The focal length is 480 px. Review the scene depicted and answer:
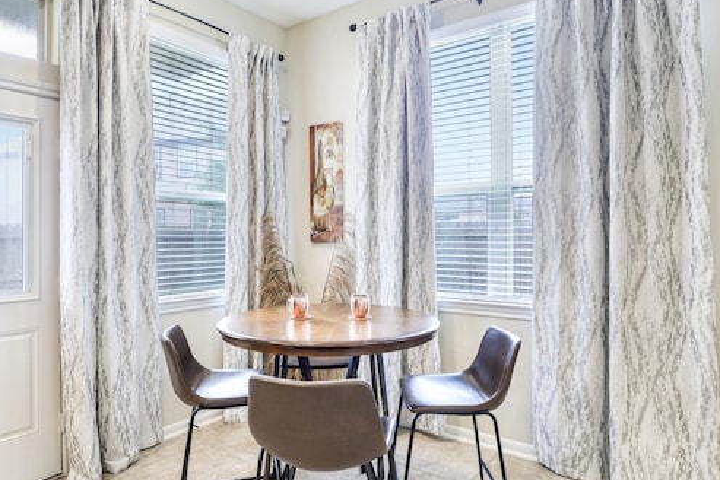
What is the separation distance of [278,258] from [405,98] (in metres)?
1.35

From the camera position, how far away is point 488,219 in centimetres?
297

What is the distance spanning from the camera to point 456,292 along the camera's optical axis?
3.04 m

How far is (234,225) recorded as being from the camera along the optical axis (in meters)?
3.22

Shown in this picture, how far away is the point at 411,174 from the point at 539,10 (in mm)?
1069

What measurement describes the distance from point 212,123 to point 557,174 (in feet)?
7.34

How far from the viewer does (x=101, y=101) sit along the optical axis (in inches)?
97.1

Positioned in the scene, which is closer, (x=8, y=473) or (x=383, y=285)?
(x=8, y=473)

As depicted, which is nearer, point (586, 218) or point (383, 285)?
point (586, 218)

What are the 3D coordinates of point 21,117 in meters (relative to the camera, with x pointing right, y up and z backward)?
(-1.65, 0.60, -2.25)

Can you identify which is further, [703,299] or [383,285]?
[383,285]

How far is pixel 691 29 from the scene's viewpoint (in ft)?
7.43

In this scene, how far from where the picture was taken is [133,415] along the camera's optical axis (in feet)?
8.38

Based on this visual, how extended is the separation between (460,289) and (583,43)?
146cm

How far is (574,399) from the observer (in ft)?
8.16

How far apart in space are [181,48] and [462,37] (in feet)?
5.86

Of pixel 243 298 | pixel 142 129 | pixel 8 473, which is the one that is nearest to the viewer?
pixel 8 473

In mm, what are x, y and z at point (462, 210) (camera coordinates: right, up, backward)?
(630, 176, -3051)

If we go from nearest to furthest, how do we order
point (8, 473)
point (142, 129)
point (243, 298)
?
point (8, 473), point (142, 129), point (243, 298)

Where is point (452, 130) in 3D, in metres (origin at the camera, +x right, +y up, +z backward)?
(0.57, 0.68, -3.11)

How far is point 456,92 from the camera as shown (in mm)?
3100

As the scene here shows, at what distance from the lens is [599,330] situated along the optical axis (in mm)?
2440

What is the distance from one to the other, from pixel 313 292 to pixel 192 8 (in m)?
2.11
